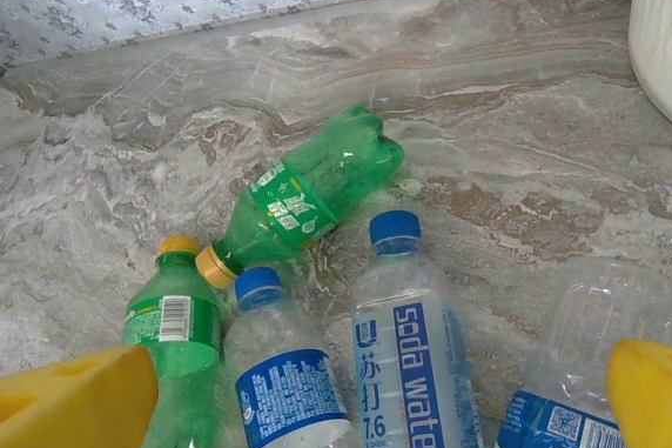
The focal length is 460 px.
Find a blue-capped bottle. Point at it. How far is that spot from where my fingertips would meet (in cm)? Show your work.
Where the fingertips would meet: pixel (382, 366), depth: about 9.3 cm
Blue-capped bottle: pixel (418, 412), depth: about 21.5 cm
Forward = object depth - fingertip depth = 21.5 - 9.3 = 12.2 cm
Right of the fingertips: about 1.8 cm
Down from the fingertips: about 6.8 cm
Total distance = sqrt(forward^2 + right^2 + down^2) = sqrt(12.2^2 + 1.8^2 + 6.8^2) = 14.1 cm
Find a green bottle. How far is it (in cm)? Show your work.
Pixel: (301, 198)
Edge pixels: (203, 277), (382, 132)
Apparent size = sqrt((382 - 203)^2 + (277 - 132)^2) = 230 px
Real size: about 15.6 cm
Depth = focal length * real size / apparent size = 460 * 15.6 / 230 = 31.2 cm
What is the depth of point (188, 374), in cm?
27.7
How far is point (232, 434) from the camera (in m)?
0.295
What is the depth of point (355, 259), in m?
0.326
